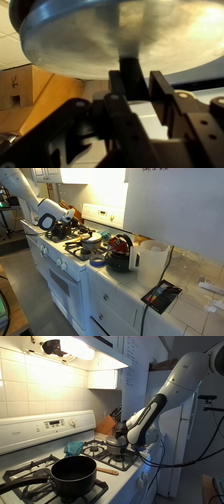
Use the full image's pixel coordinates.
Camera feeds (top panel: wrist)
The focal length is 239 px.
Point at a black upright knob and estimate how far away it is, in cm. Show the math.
Pixel: (133, 81)
Edges: (122, 80), (143, 75)
Apparent size = sqrt((143 - 122)^2 + (80 - 75)^2) = 22 px
True size ≈ 1.5 cm
Depth = focal length * true size / apparent size = 239 * 1.5 / 22 = 16.3 cm
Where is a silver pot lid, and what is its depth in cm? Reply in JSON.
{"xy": [133, 26], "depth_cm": 12.6}
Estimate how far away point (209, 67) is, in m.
0.46
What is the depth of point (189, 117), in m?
0.10
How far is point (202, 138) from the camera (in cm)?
8.8
